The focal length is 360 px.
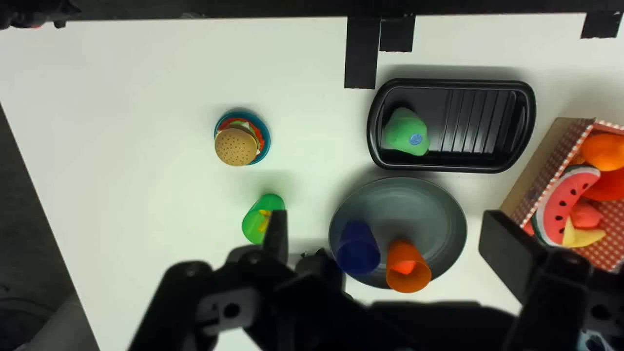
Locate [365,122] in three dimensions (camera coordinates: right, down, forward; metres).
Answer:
(0.088, -0.093, 0.609)

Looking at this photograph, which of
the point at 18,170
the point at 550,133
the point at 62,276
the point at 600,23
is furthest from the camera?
the point at 62,276

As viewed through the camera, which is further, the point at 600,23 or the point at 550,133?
the point at 550,133

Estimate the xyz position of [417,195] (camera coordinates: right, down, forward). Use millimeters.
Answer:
(189, 34, 654)

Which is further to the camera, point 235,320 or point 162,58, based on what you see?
point 162,58

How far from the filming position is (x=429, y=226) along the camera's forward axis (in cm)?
68.7

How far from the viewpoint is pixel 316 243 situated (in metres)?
0.73

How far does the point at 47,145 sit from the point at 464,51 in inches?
29.54

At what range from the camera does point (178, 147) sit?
654 millimetres

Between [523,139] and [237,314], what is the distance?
0.59 meters

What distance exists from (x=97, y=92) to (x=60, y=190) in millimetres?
239

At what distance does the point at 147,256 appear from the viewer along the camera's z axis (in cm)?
77.8

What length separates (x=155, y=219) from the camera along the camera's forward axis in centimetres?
73.2

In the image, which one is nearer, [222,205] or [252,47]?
[252,47]

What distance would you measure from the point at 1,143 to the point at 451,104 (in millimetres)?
1857

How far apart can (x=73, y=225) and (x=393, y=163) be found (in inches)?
26.35

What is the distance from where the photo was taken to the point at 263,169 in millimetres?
663

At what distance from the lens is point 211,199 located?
70.0cm

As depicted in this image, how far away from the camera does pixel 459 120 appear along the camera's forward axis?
0.59 meters

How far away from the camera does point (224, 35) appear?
0.56m

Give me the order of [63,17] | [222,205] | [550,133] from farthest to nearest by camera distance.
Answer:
1. [222,205]
2. [550,133]
3. [63,17]

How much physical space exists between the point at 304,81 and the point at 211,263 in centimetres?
44.5

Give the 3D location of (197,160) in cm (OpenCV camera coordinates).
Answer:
(-21.5, -3.1, 66.3)
